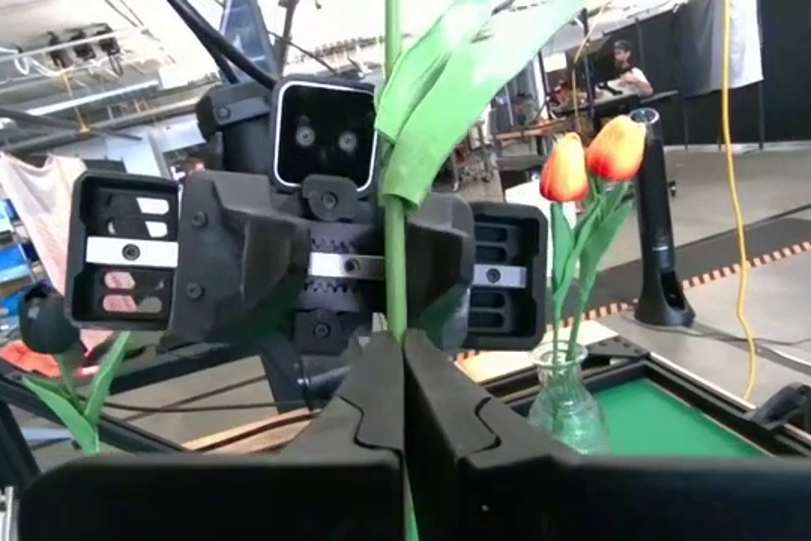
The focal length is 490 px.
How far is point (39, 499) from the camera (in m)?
0.035
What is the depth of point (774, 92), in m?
4.477
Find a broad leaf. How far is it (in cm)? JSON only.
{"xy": [485, 62], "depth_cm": 10.5}
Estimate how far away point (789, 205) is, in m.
3.392
